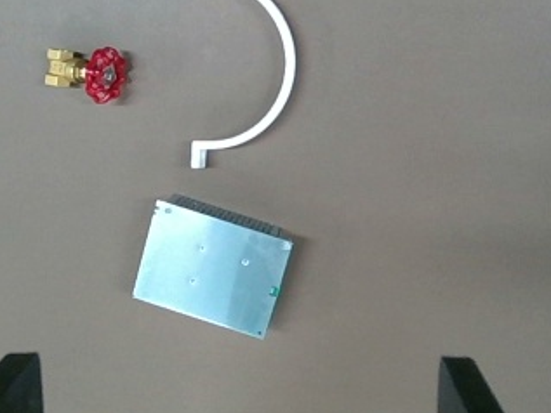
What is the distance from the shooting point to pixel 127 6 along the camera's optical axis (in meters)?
0.619

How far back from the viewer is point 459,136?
2.002 feet

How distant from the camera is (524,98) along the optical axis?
0.596 meters

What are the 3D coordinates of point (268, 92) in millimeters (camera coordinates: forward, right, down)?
(622, -7, -107)

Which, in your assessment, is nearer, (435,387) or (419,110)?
(419,110)

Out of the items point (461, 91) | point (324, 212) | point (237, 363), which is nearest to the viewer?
point (461, 91)

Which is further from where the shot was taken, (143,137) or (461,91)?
(143,137)

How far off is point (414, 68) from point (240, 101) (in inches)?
6.42

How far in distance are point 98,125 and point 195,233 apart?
144mm

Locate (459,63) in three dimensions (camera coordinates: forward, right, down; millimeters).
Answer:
(596, 166, -130)

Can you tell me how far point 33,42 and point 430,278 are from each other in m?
0.440

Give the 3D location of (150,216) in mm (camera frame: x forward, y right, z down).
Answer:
(662, -122, 8)

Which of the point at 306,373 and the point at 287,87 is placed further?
the point at 306,373

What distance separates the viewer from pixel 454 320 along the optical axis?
649 millimetres

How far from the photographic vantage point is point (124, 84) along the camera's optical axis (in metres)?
0.634

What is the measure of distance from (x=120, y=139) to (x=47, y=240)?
12.9cm

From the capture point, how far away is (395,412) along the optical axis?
0.675 meters

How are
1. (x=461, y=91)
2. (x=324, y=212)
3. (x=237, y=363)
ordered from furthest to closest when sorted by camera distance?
(x=237, y=363), (x=324, y=212), (x=461, y=91)

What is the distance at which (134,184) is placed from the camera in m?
0.657

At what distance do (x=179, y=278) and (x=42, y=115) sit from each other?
209 millimetres

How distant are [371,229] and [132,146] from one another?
241mm

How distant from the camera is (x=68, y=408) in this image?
28.22 inches

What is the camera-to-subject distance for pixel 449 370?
0.469ft
